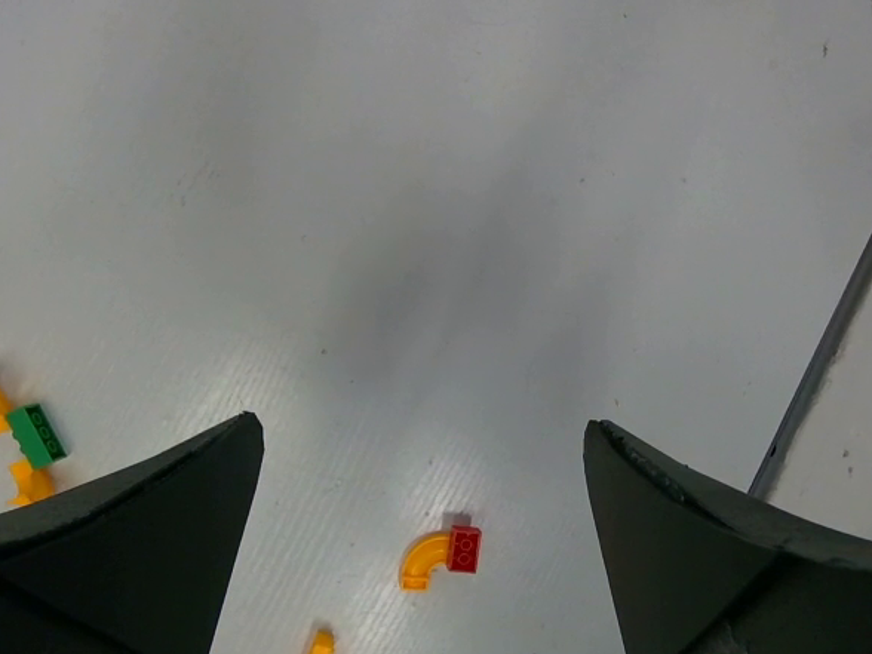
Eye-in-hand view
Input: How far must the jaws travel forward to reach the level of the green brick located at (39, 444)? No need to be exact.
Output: 7 centimetres ahead.
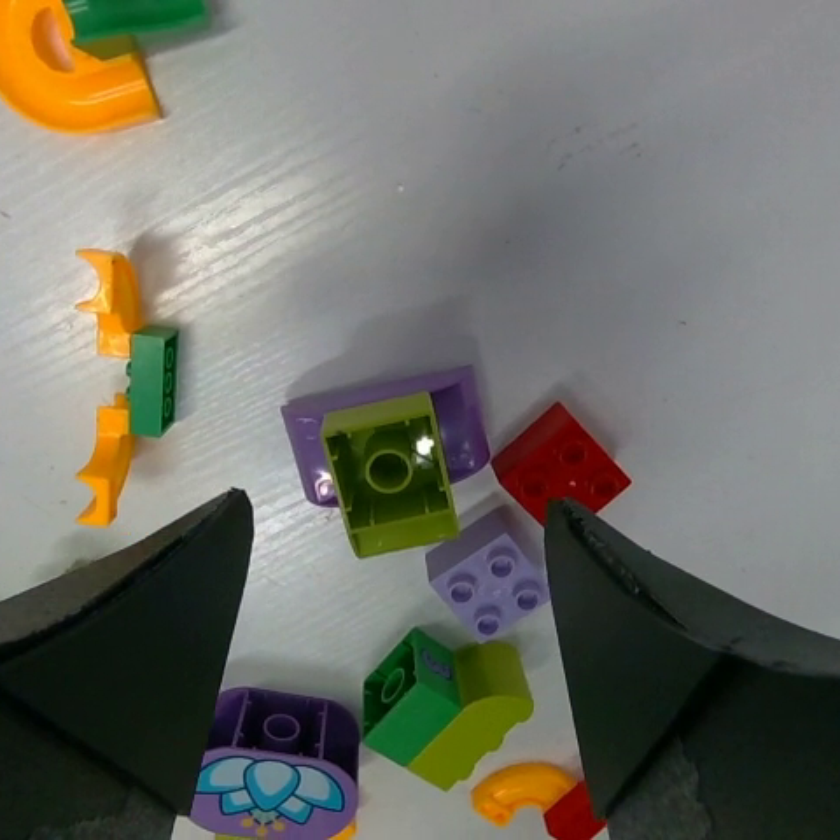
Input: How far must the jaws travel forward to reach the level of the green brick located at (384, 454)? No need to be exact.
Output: 4 centimetres ahead.
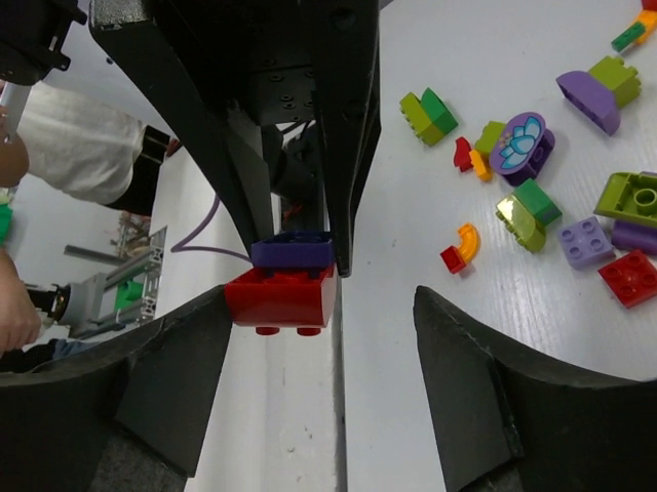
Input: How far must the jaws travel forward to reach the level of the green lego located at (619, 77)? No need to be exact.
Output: 23 centimetres ahead.
